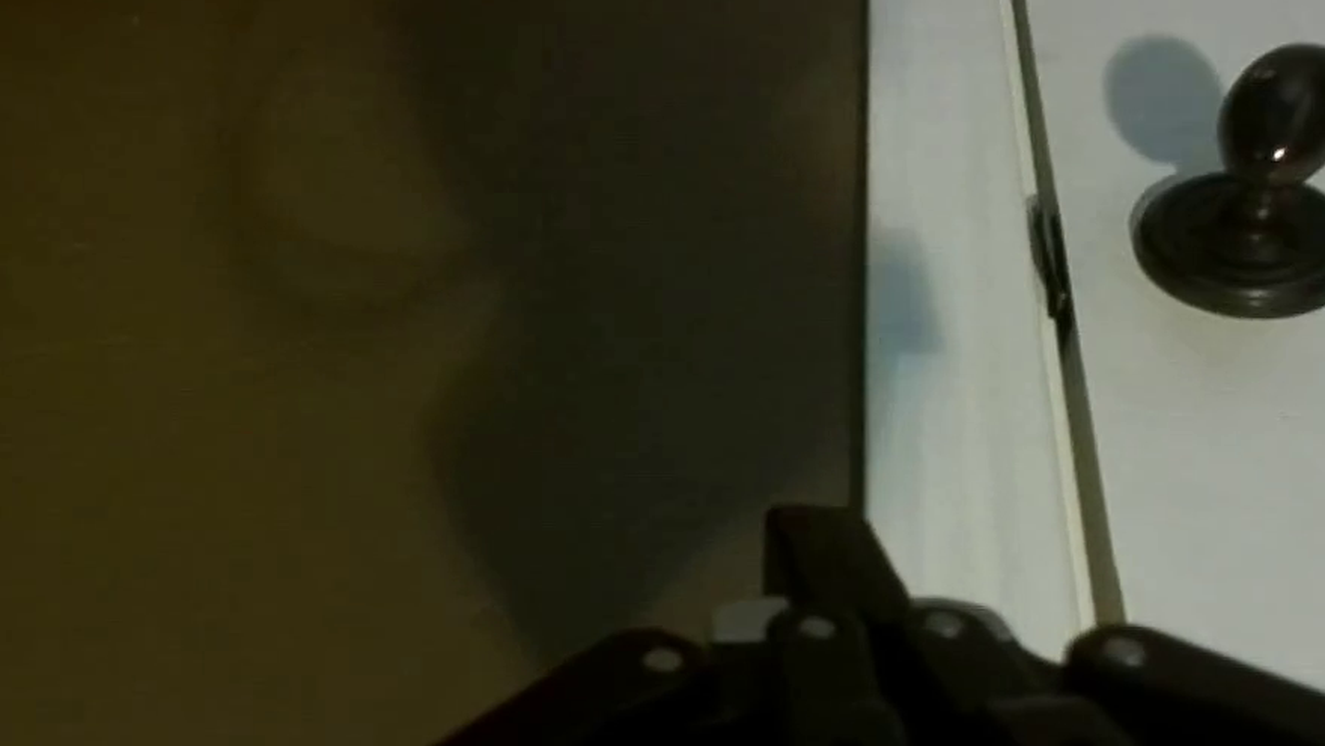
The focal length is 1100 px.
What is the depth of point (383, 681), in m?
0.323
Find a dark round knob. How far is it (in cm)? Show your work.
Position in the image: (1250, 244)
Edge pixels: (1240, 76), (1249, 318)
Span in pixels = √((1249 - 1240)² + (318 - 76)²) = 242 px
Actual span ≈ 7.4 cm
Depth = focal length · actual span / span in pixels = 1100 · 7.4 / 242 = 33.6 cm
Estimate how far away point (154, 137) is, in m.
0.541
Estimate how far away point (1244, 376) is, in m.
0.340
